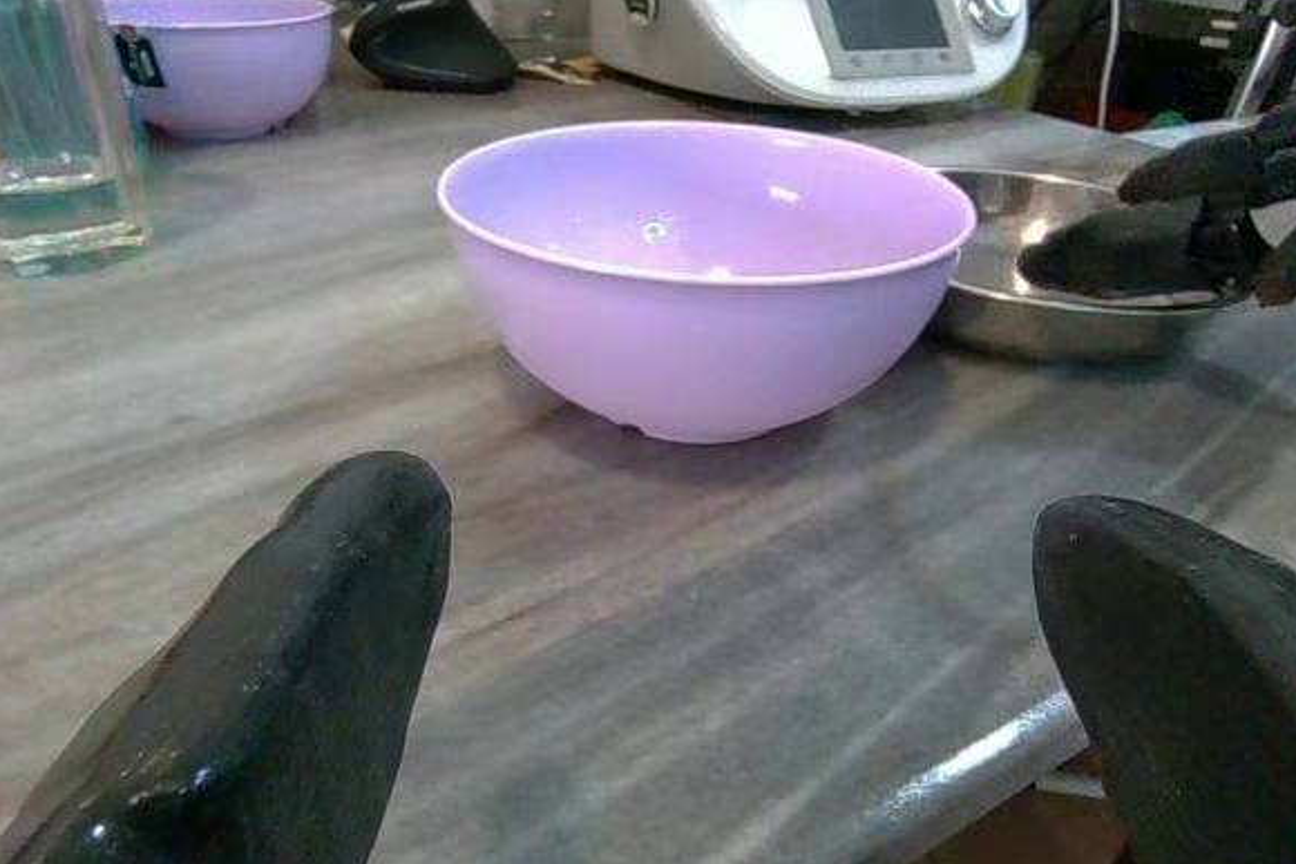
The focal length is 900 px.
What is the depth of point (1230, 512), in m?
0.240
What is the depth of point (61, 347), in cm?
28.6
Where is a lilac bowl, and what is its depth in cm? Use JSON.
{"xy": [709, 282], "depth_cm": 18.5}
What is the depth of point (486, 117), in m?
0.576
